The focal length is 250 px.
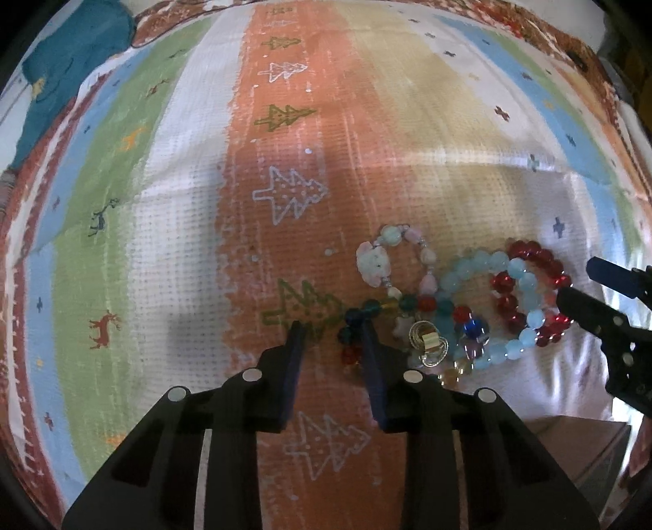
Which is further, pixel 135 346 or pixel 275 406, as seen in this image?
pixel 135 346

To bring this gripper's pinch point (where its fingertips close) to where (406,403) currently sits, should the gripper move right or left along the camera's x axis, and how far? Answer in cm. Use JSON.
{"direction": "right", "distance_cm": 2.4}

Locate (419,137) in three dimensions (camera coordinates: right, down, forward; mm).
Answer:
(60, -88, 144)

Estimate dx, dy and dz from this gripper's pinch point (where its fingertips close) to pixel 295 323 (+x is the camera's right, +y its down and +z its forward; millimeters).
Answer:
(-16, -10, -16)

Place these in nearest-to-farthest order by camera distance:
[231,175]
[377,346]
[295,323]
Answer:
[377,346], [295,323], [231,175]

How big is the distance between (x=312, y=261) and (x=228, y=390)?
7.5cm

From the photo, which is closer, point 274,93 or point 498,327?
point 498,327

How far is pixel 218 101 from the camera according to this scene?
0.15 meters

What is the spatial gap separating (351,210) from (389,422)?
0.10 metres

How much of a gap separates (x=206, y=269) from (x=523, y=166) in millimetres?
233

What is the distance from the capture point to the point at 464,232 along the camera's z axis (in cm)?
12.9

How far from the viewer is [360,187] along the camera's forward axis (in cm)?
13.6

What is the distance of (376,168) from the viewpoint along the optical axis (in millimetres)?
139

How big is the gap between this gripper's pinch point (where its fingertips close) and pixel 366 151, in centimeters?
11.0

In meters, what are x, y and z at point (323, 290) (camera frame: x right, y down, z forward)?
(-0.003, 0.010, 0.122)

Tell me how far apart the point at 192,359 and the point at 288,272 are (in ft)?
0.22

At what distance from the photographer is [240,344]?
0.366ft

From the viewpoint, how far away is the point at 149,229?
0.407 feet

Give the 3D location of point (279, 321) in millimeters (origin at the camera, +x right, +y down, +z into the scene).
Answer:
(-24, 25, 116)

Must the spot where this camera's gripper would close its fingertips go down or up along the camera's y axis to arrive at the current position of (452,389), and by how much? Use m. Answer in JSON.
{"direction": "down", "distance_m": 0.028}

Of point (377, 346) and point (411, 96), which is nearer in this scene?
point (377, 346)

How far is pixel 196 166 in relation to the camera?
13.6 cm

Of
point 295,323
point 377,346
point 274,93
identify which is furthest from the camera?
point 274,93

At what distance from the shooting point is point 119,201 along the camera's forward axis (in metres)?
0.13

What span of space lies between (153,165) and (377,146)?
15.8 cm

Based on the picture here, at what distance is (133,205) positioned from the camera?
0.13 metres

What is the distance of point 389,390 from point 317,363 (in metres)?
0.05
